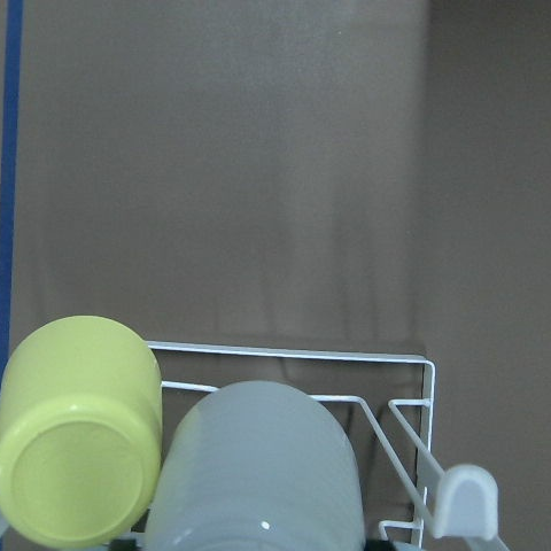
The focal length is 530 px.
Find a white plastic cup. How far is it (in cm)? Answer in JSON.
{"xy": [261, 475], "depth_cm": 15.6}
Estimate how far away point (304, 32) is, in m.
0.323
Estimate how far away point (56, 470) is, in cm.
18.1
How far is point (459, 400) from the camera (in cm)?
33.2
